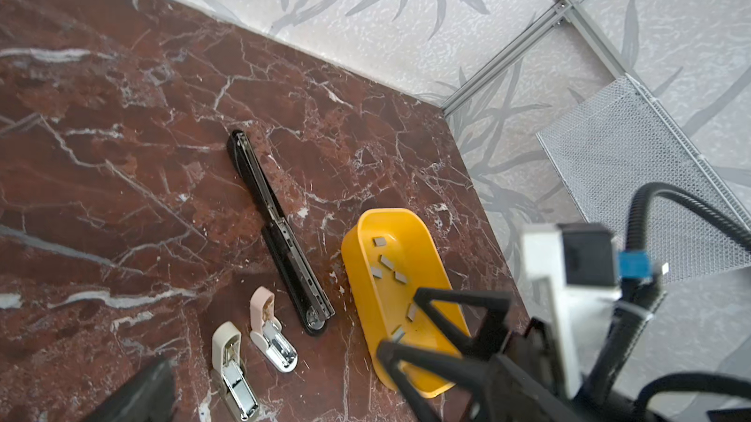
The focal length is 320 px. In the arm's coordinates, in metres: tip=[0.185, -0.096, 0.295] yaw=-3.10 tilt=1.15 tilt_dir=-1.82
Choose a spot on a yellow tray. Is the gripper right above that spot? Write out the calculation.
Yellow tray: pixel (366, 299)
Spot straight below the gripper: (155, 410)
Error right in the picture ≈ 0.226 m
Error up in the picture ≈ 0.120 m
Picture right, in the arm's axes = (cos(yaw), sin(yaw)) = (cos(-3.10), sin(-3.10)) = (-0.999, -0.042)
Picture up, in the arm's axes = (-sin(yaw), cos(yaw)) = (0.042, -0.999)
Move = error right × picture right + error up × picture up = 0.226 × (-0.999, -0.042) + 0.120 × (0.042, -0.999) = (-0.221, -0.129) m
New position = tip + move = (0.185, -0.096) + (-0.221, -0.129) = (-0.036, -0.225) m
Distance to move = √((-0.221)² + (-0.129)²) = 0.256 m
Lined up (within 0.02 m)? 0.256 ≥ 0.02, so no
